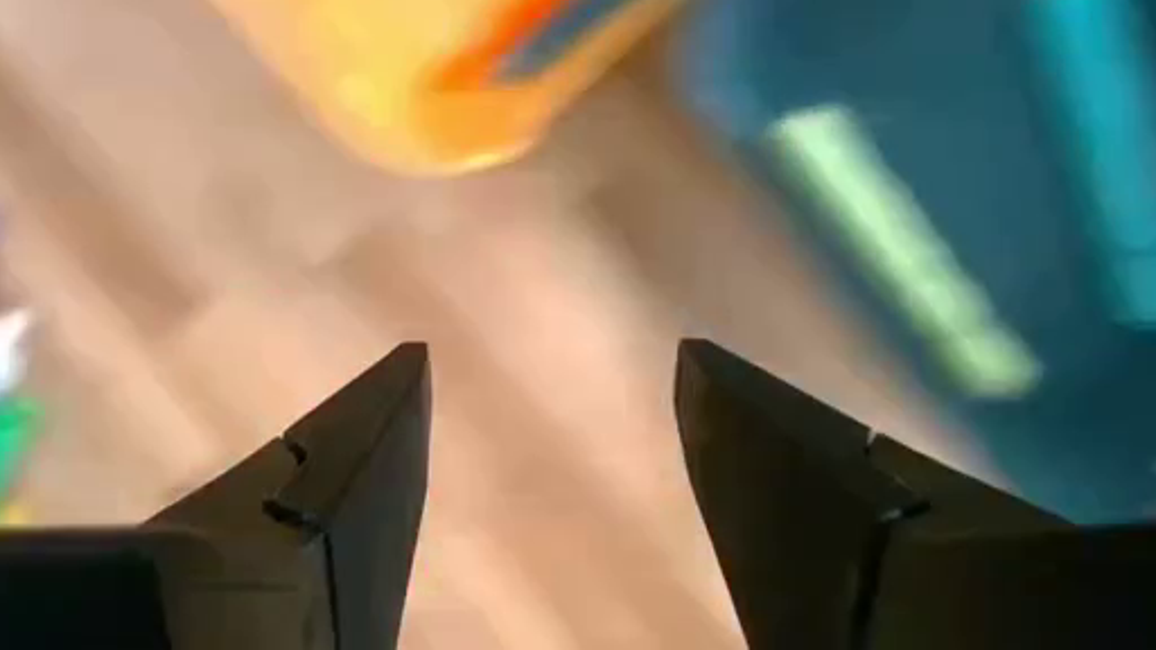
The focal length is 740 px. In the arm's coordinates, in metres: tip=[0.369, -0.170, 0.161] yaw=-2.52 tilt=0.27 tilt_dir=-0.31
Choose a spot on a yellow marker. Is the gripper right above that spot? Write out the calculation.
Yellow marker: at (863, 197)
Spot straight below the gripper: (593, 232)
Gap right in the image ≈ 0.091 m
Gap up in the image ≈ 0.015 m
Image right, in the arm's axes = (cos(yaw), sin(yaw)) = (cos(-2.52), sin(-2.52)) = (-0.813, -0.582)
Image up, in the arm's axes = (-sin(yaw), cos(yaw)) = (0.582, -0.813)
Move = gap right × image right + gap up × image up = 0.091 × (-0.813, -0.582) + 0.015 × (0.582, -0.813) = (-0.065, -0.065) m
Target = tip + move = (0.369, -0.170) + (-0.065, -0.065) = (0.304, -0.235) m
Distance to move = √((-0.065)² + (-0.065)²) = 0.092 m
Lined up (within 0.02 m)? 0.092 ≥ 0.02, so no
